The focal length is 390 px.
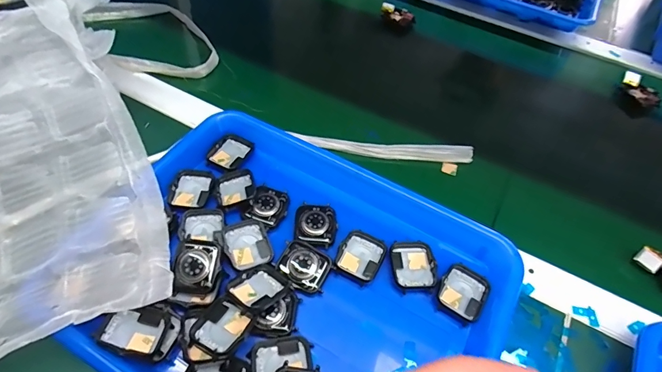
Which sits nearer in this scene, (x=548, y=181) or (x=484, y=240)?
(x=484, y=240)

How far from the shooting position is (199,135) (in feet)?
1.274

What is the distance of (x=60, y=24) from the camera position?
12.30 inches

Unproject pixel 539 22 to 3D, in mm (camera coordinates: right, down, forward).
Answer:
(311, -245, 580)

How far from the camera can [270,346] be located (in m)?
0.294

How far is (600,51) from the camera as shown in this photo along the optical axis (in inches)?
23.01

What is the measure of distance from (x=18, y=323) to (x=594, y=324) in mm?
444

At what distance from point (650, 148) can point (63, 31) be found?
1.389 m

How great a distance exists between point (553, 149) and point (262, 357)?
1.250 metres

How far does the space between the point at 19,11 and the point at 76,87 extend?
0.065 metres

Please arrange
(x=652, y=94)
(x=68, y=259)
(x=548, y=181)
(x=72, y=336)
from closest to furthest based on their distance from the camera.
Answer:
(x=72, y=336)
(x=68, y=259)
(x=652, y=94)
(x=548, y=181)

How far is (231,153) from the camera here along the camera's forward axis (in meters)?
0.407

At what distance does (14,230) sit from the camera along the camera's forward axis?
0.318m

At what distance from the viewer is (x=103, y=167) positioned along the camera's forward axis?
32.5cm

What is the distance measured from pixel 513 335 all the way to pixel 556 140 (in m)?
1.094

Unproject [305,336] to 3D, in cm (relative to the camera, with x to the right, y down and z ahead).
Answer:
(-2.0, 11.7, 30.3)

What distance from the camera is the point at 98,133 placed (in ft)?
1.061

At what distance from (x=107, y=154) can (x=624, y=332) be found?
457 mm

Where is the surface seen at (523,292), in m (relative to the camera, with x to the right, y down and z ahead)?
(0.169, 0.094, 0.341)

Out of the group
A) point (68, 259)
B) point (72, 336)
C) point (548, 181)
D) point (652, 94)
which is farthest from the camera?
point (548, 181)

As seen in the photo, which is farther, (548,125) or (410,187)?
(548,125)

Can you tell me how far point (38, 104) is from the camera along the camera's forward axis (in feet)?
1.063

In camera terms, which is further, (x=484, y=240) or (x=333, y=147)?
(x=333, y=147)
